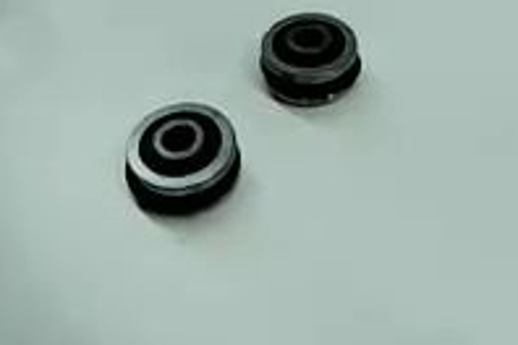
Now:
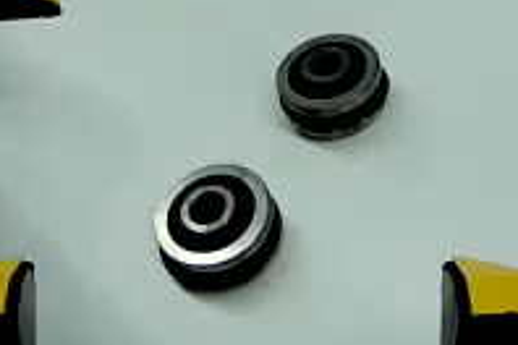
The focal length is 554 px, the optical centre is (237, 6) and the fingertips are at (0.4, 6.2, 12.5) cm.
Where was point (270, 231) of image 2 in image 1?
[230, 171]
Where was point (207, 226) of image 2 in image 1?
[175, 154]
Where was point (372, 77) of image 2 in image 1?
[348, 57]
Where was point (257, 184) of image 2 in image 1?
[227, 127]
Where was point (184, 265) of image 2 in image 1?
[145, 184]
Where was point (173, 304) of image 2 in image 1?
[129, 218]
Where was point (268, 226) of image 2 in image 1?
[229, 166]
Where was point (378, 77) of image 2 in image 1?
[352, 58]
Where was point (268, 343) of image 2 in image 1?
[209, 269]
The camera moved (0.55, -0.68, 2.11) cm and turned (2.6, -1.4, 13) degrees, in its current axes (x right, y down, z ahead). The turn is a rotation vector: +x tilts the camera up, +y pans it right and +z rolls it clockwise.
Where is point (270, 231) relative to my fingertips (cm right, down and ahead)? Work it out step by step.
Same point in image 1: (230, 171)
Lens distortion: too large to triangulate
Estimated depth ≈ 16.8 cm
Right of the camera ≈ 1.1 cm
Down from the camera ≈ 7.2 cm
Offset = (right, down, depth) - fingertips = (1.1, 7.2, 16.8) - (0.4, 6.2, 12.5) = (0.7, 1.0, 4.3) cm
Is that point where the fingertips would close? no
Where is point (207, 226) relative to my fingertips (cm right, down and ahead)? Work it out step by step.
Same point in image 1: (175, 154)
Lens distortion: too large to triangulate
Estimated depth ≈ 16.8 cm
Right of the camera ≈ -1.0 cm
Down from the camera ≈ 7.1 cm
Offset = (right, down, depth) - fingertips = (-1.0, 7.1, 16.8) - (0.4, 6.2, 12.5) = (-1.4, 0.9, 4.3) cm
Is that point where the fingertips would close? no
